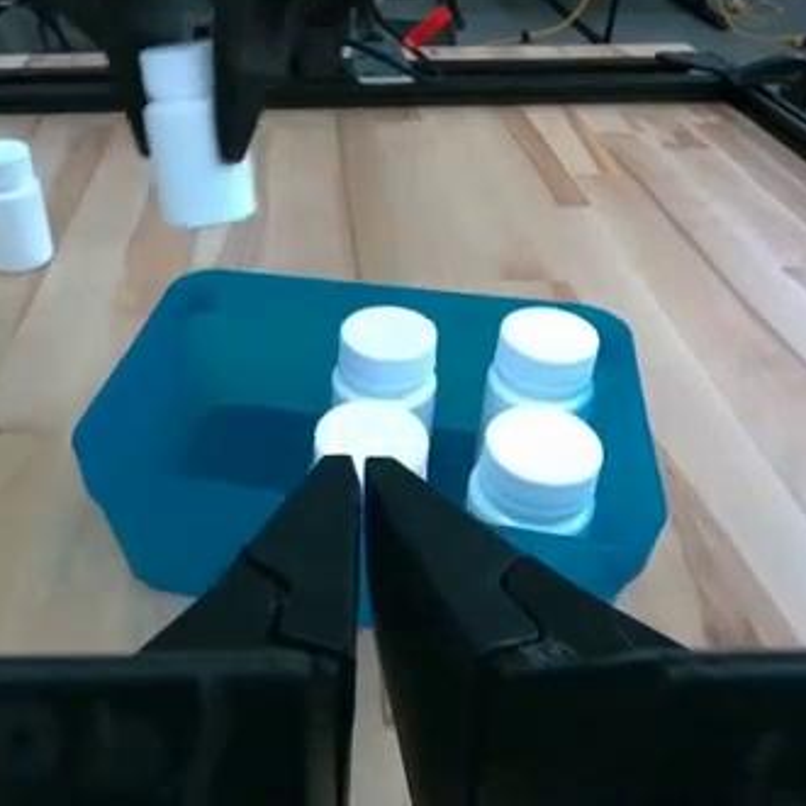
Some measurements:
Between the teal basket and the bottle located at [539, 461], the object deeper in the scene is the teal basket.
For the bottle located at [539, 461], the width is 3 centimetres.
